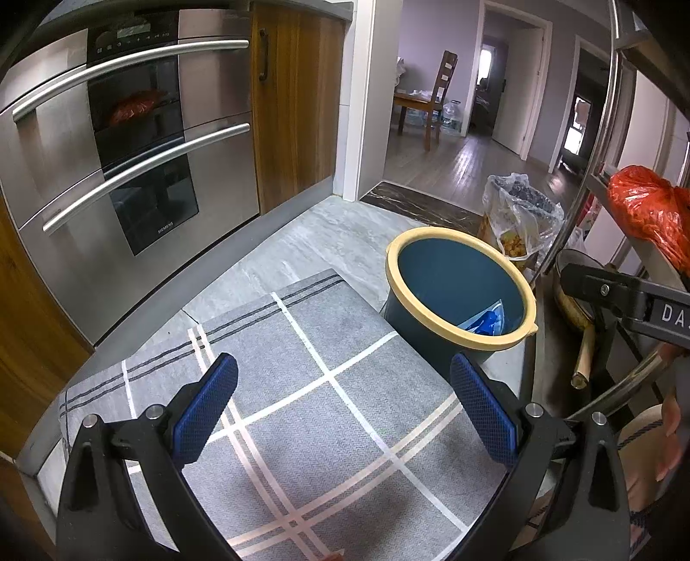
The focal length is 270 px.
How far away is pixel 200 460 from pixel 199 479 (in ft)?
0.072

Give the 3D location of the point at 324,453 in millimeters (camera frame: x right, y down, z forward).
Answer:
(-17, 171, 227)

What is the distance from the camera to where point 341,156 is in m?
0.968

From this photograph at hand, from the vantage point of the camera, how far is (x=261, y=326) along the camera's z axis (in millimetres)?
329

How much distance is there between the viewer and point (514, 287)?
39.7 centimetres

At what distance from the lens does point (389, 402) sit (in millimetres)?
268

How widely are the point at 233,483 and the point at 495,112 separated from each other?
4.758 m

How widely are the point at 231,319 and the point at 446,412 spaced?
29.3 centimetres

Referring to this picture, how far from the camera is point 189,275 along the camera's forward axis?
0.603m

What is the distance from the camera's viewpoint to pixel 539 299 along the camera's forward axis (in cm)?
59.2

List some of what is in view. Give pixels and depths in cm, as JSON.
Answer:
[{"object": "steel double oven", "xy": [130, 173], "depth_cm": 31.9}, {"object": "blue wrapper", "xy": [487, 322], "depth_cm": 42.1}, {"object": "grey checked mat", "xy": [324, 410], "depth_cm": 26.1}]

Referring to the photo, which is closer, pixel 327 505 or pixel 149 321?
pixel 327 505

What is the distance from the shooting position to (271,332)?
32.5cm

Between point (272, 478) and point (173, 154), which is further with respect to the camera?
point (173, 154)

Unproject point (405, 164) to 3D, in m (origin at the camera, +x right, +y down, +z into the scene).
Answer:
(0.393, -0.733, 1.503)

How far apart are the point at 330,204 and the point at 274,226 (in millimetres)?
288

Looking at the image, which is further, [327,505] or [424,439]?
[424,439]

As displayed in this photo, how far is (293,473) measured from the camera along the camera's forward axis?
210 millimetres
